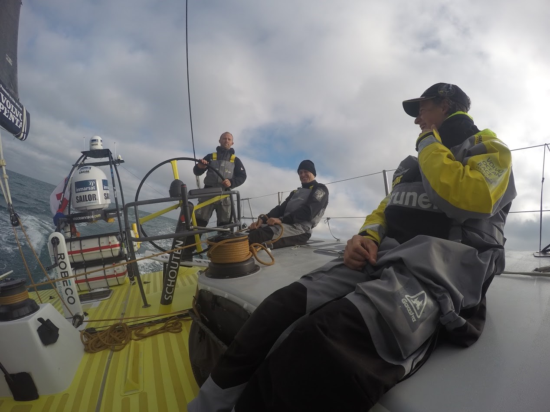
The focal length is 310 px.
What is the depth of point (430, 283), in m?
1.003
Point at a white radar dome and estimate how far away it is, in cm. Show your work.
Pixel: (90, 189)
Edges: (87, 166), (92, 210)
Apparent span = √((92 − 87)² + (210 − 166)²) = 44 px
Actual span ≈ 52.4 cm
Distance = focal length × actual span / apparent span = 310 × 52.4 / 44 = 369.2 cm
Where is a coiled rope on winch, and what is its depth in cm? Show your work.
Pixel: (239, 249)
Edges: (206, 254), (282, 235)
Apparent span = √((282 − 206)² + (254 − 235)²) = 78 px
Actual span ≈ 47.1 cm
Distance = focal length × actual span / apparent span = 310 × 47.1 / 78 = 187.2 cm
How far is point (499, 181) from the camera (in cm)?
114.1
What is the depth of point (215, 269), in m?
1.846
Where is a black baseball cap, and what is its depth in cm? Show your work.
Pixel: (437, 92)
Edges: (403, 105), (463, 91)
Apparent span = √((463 − 403)² + (105 − 91)²) = 62 px
Actual span ≈ 28.0 cm
Distance = focal length × actual span / apparent span = 310 × 28.0 / 62 = 140.0 cm
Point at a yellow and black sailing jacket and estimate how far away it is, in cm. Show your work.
Pixel: (449, 188)
Edges: (369, 238), (509, 151)
Apparent span = √((509 − 369)² + (238 − 151)²) = 165 px
Actual span ≈ 64.9 cm
Distance = focal length × actual span / apparent span = 310 × 64.9 / 165 = 121.9 cm
